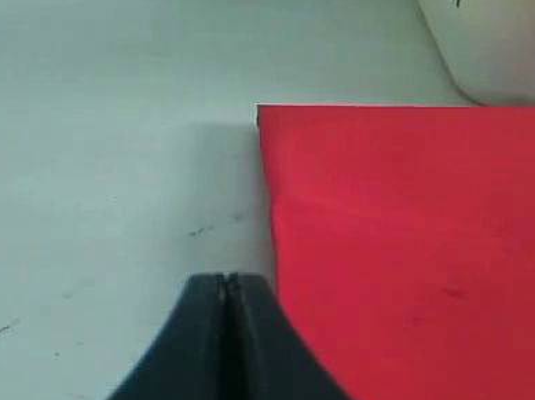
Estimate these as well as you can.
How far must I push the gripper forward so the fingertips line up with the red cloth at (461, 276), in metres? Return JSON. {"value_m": 0.197}
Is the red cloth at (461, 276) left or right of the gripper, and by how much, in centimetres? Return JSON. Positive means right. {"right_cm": 11.8}
